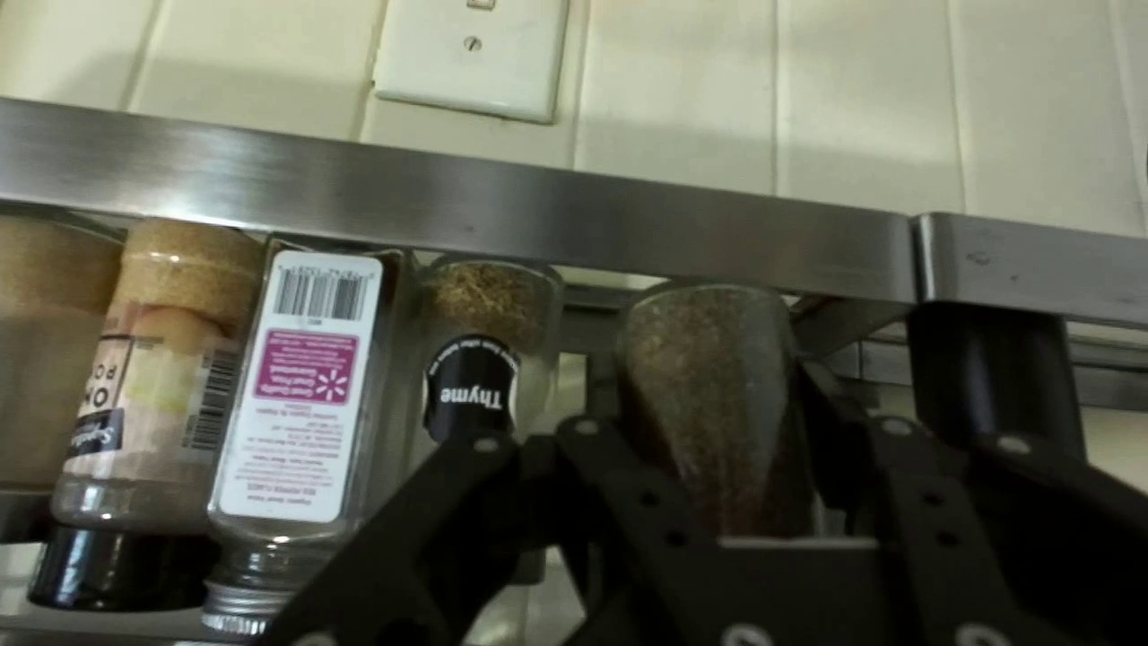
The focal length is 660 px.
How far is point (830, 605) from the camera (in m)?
0.09
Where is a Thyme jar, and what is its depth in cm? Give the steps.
Location: (483, 359)
Endpoints: (423, 361), (554, 370)
Size in the image = √((554 - 423)² + (370 - 361)²) = 131 px
Actual size ≈ 3.7 cm
Depth = focal length × actual size / size in the image = 660 × 3.7 / 131 = 18.6 cm
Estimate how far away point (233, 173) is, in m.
0.15
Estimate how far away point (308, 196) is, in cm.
15.2
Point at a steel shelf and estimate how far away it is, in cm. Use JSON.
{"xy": [447, 205], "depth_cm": 15.6}
